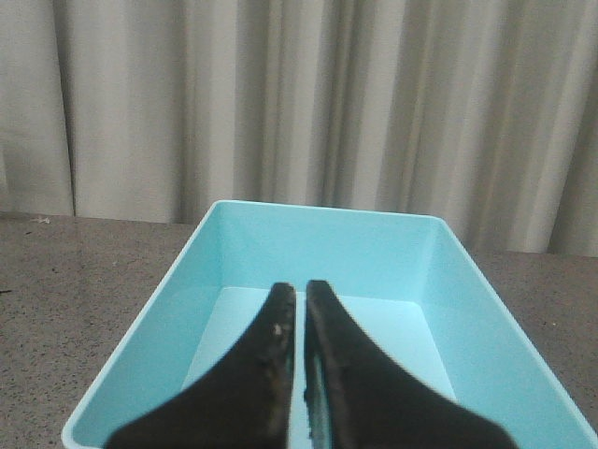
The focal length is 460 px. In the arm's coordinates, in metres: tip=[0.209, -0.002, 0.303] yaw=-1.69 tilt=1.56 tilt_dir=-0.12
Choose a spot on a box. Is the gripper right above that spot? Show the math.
Box: at (402, 273)
Where the gripper would land: below the picture
Error right in the picture ≈ 0.138 m
Error up in the picture ≈ 0.341 m
Picture right, in the arm's axes = (cos(yaw), sin(yaw)) = (cos(-1.69), sin(-1.69)) = (-0.119, -0.993)
Picture up, in the arm's axes = (-sin(yaw), cos(yaw)) = (0.993, -0.119)
Move = error right × picture right + error up × picture up = 0.138 × (-0.119, -0.993) + 0.341 × (0.993, -0.119) = (0.322, -0.178) m
Goal = tip + move = (0.209, -0.002) + (0.322, -0.178) = (0.531, -0.180) m
Length of the move = √(0.322² + (-0.178)²) = 0.368 m
Lined up (within 0.02 m)? 0.368 ≥ 0.02, so no
